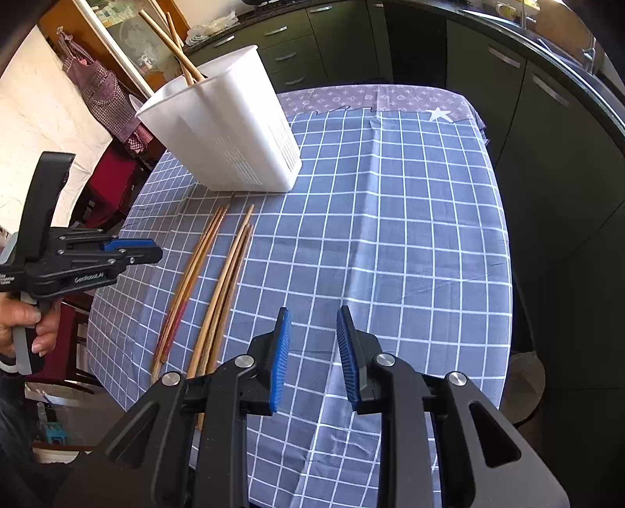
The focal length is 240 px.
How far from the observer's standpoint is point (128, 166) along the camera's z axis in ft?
3.59

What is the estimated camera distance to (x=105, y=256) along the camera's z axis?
0.477ft

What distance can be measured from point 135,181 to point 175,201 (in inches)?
50.65

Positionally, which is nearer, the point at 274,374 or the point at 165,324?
the point at 274,374

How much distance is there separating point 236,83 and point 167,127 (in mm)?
100

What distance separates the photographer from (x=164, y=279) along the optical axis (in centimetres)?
27.1

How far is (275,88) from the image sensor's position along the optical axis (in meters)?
1.44

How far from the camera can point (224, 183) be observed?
0.896ft

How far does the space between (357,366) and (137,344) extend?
1.005 feet

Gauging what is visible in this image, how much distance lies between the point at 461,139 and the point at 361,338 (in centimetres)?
28.3

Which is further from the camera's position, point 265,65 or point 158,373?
point 265,65

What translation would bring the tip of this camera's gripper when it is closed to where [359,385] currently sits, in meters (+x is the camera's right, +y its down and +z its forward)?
(0.016, 0.007, -0.056)

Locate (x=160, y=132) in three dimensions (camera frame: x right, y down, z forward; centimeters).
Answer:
(-15.8, -13.3, 19.3)

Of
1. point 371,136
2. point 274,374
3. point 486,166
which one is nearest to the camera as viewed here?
point 274,374

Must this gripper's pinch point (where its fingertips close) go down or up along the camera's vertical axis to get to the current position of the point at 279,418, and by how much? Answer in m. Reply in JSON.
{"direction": "down", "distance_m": 0.101}

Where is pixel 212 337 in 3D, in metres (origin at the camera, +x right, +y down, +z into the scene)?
(-0.097, 0.079, 0.216)

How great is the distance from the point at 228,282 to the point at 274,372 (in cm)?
17.7

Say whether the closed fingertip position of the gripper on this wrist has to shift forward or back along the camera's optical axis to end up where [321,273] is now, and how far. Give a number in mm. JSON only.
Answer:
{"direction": "forward", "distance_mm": 87}

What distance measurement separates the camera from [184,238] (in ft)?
0.94

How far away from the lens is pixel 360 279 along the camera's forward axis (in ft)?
0.67

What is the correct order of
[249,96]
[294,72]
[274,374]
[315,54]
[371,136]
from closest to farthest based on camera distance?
[274,374] → [249,96] → [371,136] → [315,54] → [294,72]

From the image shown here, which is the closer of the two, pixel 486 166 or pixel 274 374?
pixel 274 374

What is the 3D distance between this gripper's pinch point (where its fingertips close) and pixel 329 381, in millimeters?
81

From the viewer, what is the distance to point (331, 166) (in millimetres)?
264

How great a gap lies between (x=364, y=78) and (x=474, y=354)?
195.1cm

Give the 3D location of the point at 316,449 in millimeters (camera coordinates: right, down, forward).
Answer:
(5, 159, 154)

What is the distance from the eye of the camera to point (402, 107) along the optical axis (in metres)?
0.28
